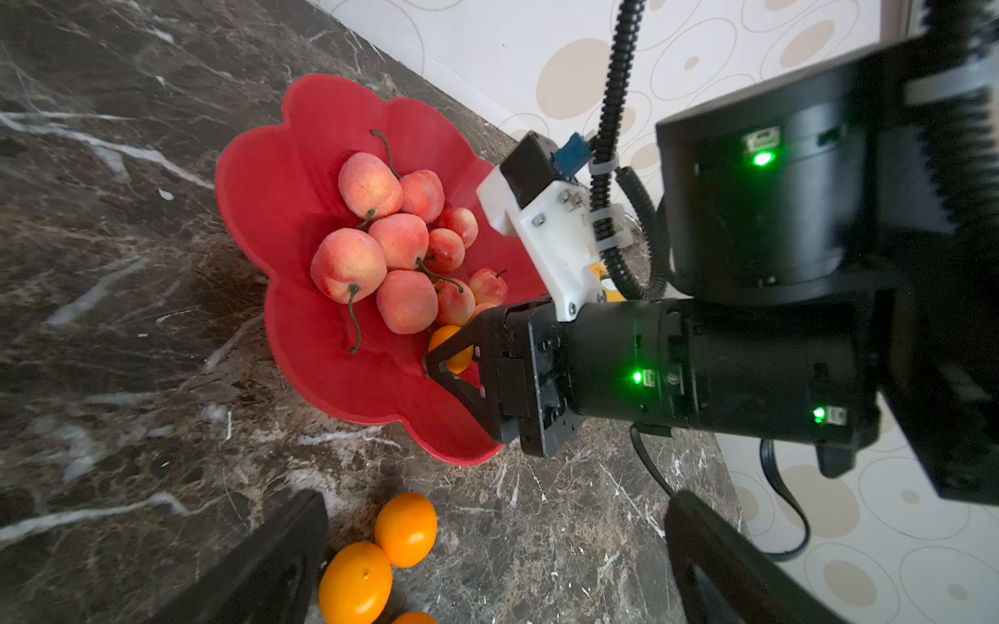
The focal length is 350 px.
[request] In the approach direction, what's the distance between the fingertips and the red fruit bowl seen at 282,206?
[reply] 13.7cm
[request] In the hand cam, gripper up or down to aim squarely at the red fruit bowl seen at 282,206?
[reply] up
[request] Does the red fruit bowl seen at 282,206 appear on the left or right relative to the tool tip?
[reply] left
